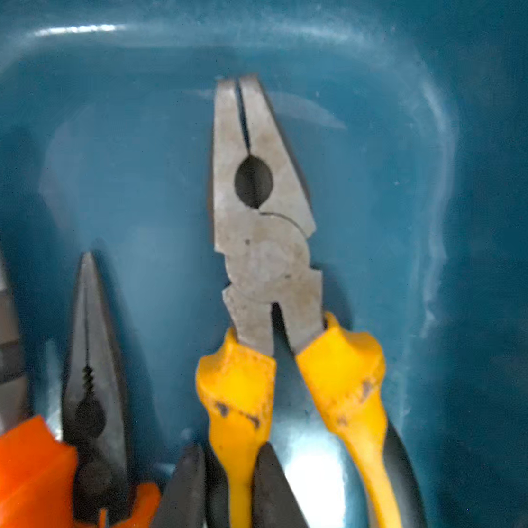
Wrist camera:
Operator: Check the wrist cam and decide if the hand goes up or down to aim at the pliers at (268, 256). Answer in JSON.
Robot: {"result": "up"}
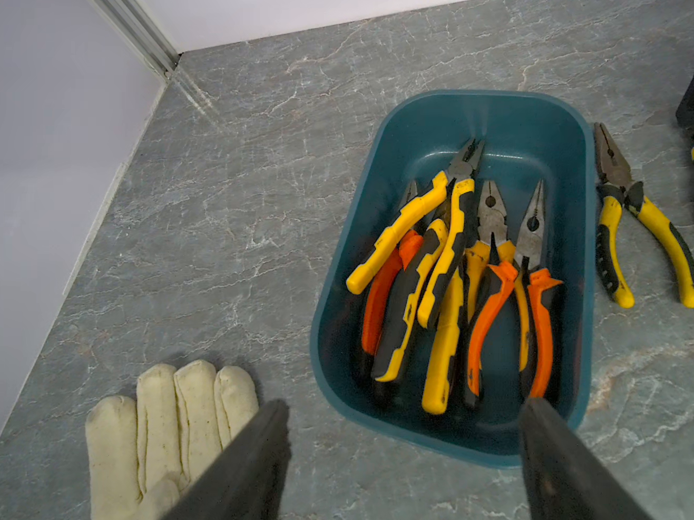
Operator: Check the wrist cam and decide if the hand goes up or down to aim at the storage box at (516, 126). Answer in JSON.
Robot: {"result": "up"}
